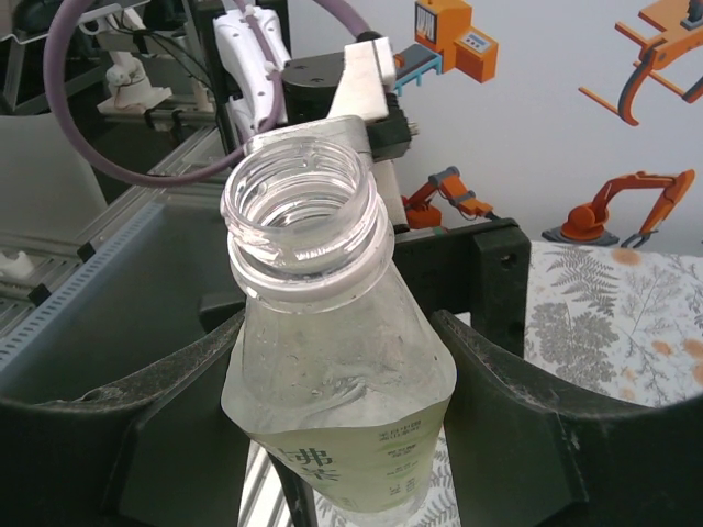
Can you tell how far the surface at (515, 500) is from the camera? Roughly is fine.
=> ~7 centimetres.
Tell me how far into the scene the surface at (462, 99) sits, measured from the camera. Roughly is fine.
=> ~66 centimetres.
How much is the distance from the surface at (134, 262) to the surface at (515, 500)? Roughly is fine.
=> ~80 centimetres.
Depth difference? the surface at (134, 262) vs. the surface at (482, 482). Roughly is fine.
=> ~67 centimetres.
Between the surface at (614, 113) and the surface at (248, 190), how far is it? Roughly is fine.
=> ~68 centimetres.
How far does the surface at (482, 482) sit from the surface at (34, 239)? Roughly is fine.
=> ~94 centimetres.
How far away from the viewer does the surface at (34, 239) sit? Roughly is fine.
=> ~79 centimetres.
